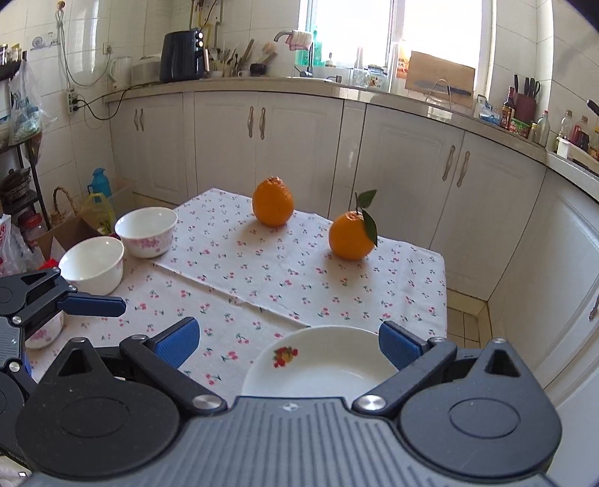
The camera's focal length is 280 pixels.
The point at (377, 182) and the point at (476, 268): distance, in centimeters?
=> Looks like 57.7 centimeters.
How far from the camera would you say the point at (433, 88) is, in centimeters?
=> Around 104.5 centimeters.
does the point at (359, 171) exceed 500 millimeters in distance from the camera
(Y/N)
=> Y
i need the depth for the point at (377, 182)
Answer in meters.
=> Close to 1.042 meters.
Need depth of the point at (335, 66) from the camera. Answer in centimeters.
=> The point at (335, 66) sits about 129.0 centimeters away.
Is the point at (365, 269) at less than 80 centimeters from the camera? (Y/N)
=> Y
